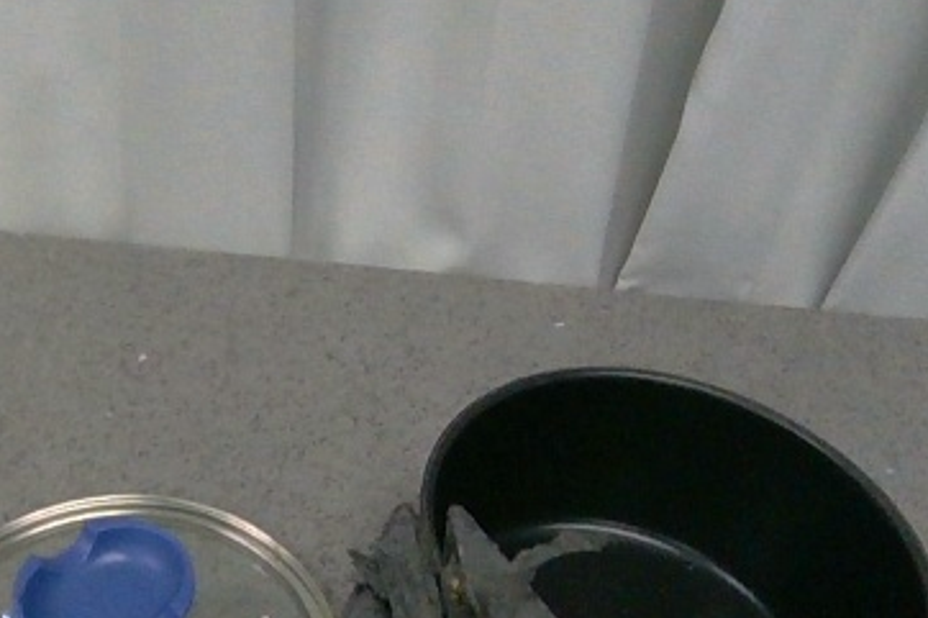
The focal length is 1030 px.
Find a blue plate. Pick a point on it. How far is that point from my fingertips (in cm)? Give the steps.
Where the fingertips would meet: pixel (425, 537), depth ≈ 10.2 cm
Blue plate: pixel (98, 603), depth ≈ 35.0 cm
Forward = object depth - fingertip depth = 35.0 - 10.2 = 24.8 cm
Right of the fingertips ≈ -8.7 cm
Down from the fingertips ≈ 6.8 cm
Distance = sqrt(forward^2 + right^2 + down^2) = sqrt(24.8^2 + (-8.7)^2 + 6.8^2) = 27.1 cm
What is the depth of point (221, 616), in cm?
40.7
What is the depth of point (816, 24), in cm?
50.5
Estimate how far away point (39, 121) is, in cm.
58.9
